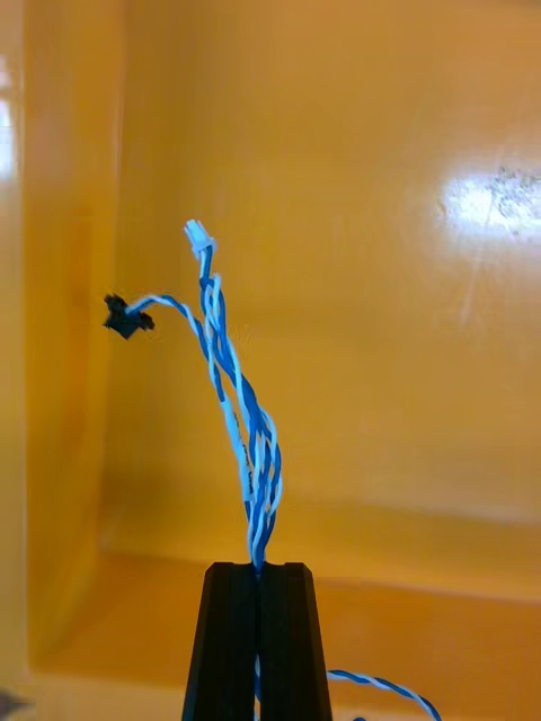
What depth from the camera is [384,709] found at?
0.574ft

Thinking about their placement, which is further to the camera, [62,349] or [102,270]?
[102,270]

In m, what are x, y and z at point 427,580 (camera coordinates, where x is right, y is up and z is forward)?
(0.089, -0.117, 0.235)

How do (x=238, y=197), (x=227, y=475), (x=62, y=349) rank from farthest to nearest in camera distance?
(x=227, y=475)
(x=238, y=197)
(x=62, y=349)

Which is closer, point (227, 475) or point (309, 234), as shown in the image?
point (309, 234)

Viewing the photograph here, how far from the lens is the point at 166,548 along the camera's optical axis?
0.754 ft

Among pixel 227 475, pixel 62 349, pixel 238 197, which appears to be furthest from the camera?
pixel 227 475

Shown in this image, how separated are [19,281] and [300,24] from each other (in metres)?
0.139

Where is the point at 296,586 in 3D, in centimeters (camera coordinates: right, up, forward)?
(0.8, -4.9, 9.5)

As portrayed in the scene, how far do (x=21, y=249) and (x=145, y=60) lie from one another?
0.096 meters

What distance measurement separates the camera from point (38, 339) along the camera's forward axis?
0.143 meters

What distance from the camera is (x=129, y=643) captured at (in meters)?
0.185

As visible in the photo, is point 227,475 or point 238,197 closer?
point 238,197

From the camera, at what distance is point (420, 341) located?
19.9 centimetres

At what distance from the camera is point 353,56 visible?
16.8cm

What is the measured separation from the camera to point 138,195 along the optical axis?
182 millimetres

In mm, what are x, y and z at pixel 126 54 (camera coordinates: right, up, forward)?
(-51, 117, 168)

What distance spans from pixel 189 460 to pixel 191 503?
0.024 meters

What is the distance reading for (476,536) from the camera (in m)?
0.227

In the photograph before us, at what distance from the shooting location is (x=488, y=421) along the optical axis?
20.9cm

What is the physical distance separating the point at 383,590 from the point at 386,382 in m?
0.115

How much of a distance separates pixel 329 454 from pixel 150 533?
0.330 feet

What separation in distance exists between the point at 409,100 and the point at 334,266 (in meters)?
0.069
